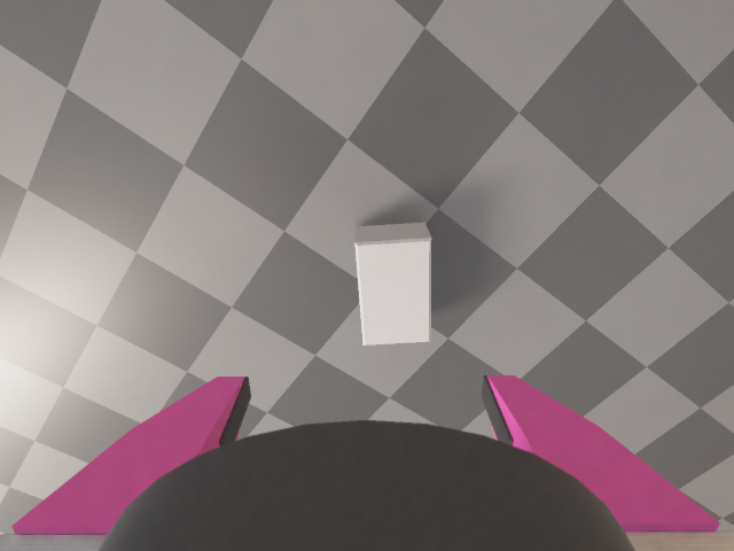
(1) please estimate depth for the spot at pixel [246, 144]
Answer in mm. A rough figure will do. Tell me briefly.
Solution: The depth is 166 millimetres.
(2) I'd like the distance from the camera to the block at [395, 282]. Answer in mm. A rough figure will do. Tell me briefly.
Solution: Approximately 170 millimetres.
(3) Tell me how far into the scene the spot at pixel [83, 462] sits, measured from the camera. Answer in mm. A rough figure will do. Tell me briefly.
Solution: It's 244 millimetres away.
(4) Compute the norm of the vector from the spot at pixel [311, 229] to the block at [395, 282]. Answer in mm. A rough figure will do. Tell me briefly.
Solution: It's about 44 millimetres.
